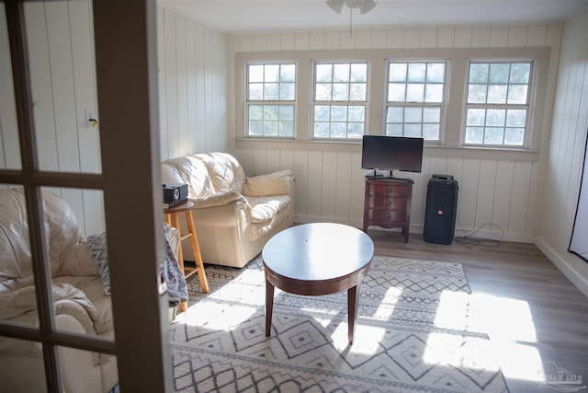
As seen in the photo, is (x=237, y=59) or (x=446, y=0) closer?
(x=446, y=0)

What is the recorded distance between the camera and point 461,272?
3631 mm

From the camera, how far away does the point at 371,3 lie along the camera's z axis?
285 centimetres

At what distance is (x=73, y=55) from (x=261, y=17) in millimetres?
2022

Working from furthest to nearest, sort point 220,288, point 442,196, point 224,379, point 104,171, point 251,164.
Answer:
point 251,164 → point 442,196 → point 220,288 → point 224,379 → point 104,171

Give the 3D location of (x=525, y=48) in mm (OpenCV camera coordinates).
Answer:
(2466, -1572, 4285)

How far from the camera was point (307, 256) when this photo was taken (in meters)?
2.58

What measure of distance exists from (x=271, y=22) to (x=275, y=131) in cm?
133

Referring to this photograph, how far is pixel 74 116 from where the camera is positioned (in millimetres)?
2793

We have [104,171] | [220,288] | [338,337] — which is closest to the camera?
[104,171]

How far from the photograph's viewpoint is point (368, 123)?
4.82 meters

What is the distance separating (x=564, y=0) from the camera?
3.38 m

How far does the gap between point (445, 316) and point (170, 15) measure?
356cm

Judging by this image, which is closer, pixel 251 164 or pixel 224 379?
pixel 224 379

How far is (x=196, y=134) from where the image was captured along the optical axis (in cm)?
447

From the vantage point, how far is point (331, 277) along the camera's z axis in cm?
225

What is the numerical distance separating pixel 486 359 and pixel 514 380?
0.64 ft

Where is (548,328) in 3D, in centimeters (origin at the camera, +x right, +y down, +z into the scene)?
(169, 87, 267)

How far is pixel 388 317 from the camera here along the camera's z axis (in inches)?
109

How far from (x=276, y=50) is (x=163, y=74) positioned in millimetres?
1653

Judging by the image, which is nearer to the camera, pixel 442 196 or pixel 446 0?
pixel 446 0

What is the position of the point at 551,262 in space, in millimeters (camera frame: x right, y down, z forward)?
(2505, 643, 3918)

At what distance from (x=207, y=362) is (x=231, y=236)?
130 cm
